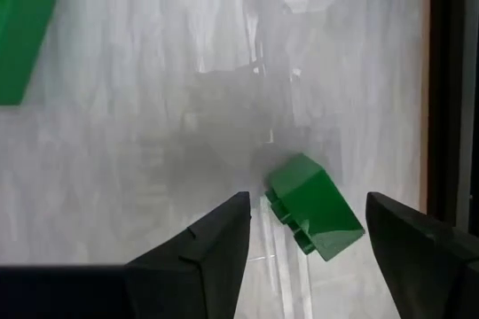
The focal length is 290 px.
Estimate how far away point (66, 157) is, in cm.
11.9
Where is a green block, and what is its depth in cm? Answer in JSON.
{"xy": [312, 206], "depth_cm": 11.0}
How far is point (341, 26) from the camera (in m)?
0.130
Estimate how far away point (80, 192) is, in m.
0.122
